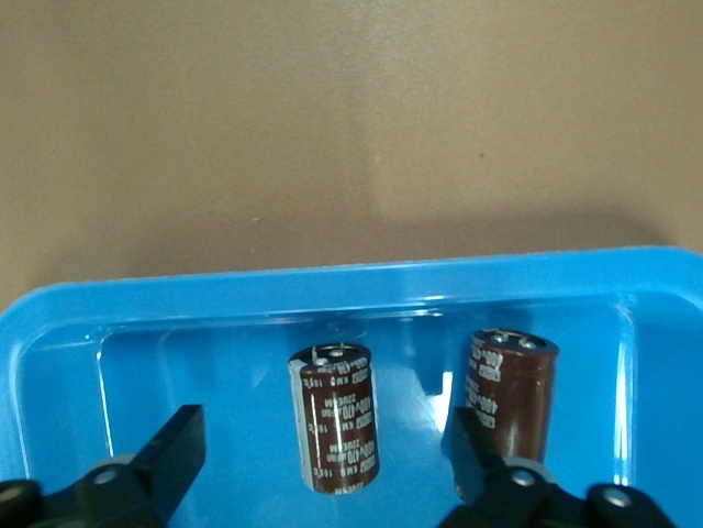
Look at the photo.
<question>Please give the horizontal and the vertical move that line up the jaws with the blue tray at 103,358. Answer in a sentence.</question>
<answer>Lining up the fingers on the blue tray means moving them 9.2cm left and 2.5cm up.</answer>
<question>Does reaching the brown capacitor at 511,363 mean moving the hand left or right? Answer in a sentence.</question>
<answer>With respect to the fingers, the brown capacitor at 511,363 is located on the right.</answer>
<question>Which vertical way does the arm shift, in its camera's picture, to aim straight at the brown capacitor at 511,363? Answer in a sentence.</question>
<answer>Going by the hand-eye camera, the hand must shift toward the brown capacitor at 511,363 up.</answer>
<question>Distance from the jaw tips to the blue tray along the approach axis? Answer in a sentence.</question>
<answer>Moving straight along its axis, the tool tip reaches the level of the blue tray after 1.0cm.</answer>
